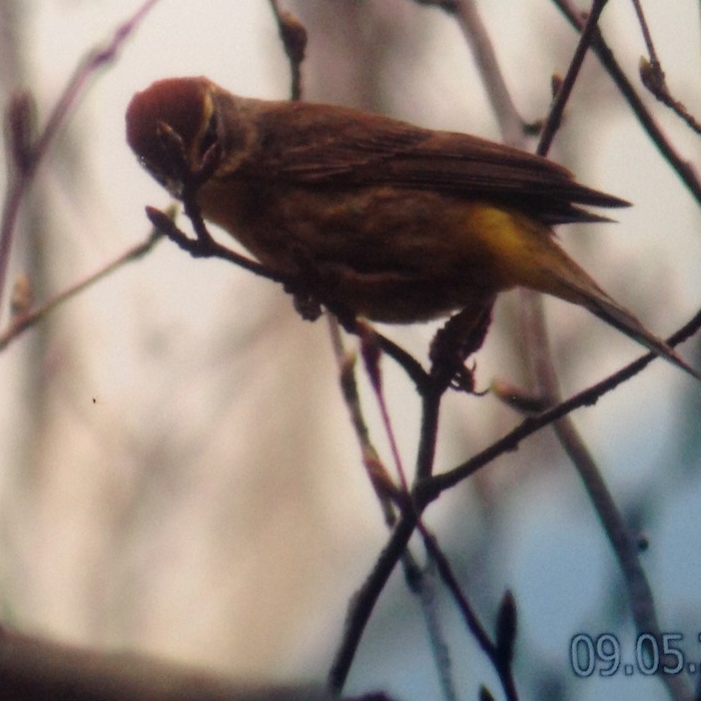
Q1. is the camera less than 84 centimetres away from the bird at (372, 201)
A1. Yes.

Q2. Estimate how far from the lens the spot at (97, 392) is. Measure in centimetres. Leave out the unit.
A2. 34.9

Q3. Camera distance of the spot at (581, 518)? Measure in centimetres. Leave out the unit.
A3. 38.1

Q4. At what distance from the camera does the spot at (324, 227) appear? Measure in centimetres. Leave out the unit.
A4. 36.4

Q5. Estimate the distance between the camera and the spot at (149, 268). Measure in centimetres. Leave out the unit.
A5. 35.5

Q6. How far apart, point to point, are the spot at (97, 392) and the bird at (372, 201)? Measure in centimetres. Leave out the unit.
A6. 6.7

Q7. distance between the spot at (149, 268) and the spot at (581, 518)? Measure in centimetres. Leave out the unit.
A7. 10.7

